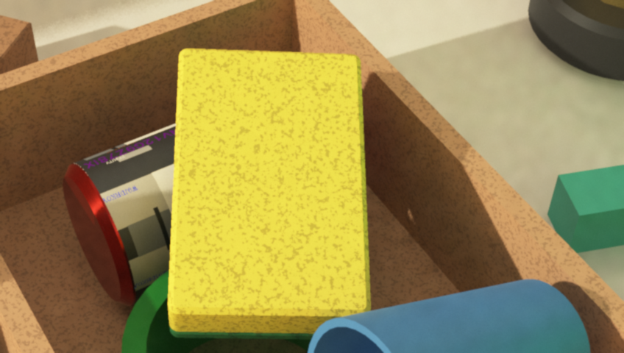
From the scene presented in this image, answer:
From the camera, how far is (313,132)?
44.0 cm

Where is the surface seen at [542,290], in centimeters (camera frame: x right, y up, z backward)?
(8.4, -4.2, -40.9)

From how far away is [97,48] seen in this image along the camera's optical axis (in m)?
0.508

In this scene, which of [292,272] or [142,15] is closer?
[292,272]

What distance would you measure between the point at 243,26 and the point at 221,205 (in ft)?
0.479

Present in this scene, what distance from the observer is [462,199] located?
0.477 meters

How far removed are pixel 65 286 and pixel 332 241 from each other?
14.9cm

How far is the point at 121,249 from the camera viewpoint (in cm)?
45.5

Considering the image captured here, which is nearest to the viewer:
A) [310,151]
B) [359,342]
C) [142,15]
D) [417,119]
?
[359,342]

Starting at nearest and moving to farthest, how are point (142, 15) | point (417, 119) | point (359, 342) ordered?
point (359, 342), point (417, 119), point (142, 15)

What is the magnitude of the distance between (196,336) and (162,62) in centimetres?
15.6

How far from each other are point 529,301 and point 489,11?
29.1 cm

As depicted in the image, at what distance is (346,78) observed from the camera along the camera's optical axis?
452 mm

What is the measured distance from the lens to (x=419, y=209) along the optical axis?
0.515 m

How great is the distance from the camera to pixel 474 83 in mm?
611

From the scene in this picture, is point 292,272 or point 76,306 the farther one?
point 76,306

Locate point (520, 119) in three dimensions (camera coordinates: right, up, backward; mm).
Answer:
(110, 30, -593)

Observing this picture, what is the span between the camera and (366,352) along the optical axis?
0.410 m

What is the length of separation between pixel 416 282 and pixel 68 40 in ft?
0.814

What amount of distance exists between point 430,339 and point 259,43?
0.761 feet

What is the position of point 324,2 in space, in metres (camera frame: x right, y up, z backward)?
(0.006, 0.083, -0.536)

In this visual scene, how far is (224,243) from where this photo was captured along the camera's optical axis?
1.362 ft

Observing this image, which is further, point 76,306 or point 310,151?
point 76,306
